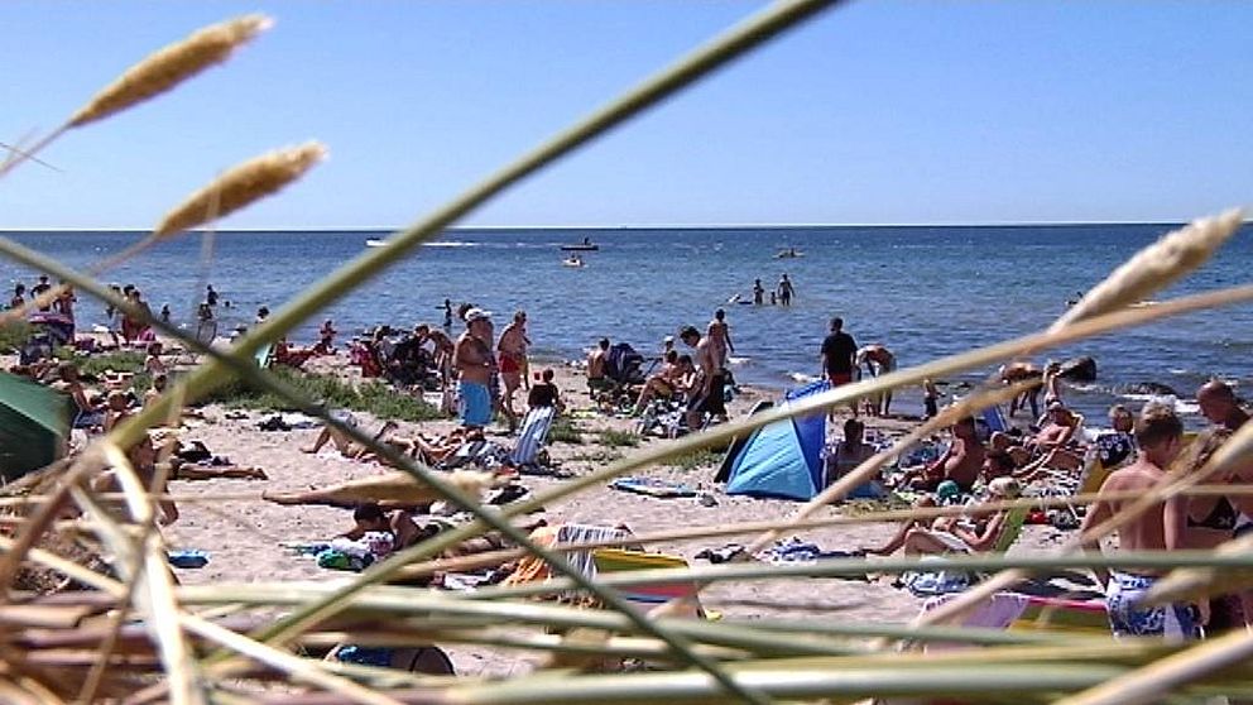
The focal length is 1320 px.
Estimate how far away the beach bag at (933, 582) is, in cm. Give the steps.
Endpoints: (900, 582), (978, 579)
True span ≈ 38.9 cm
Apparent span = √((978 − 900)² + (582 − 579)²) = 78 px
Distance = focal length × true span ÷ apparent span = 1320 × 38.9 ÷ 78 = 658.3 cm
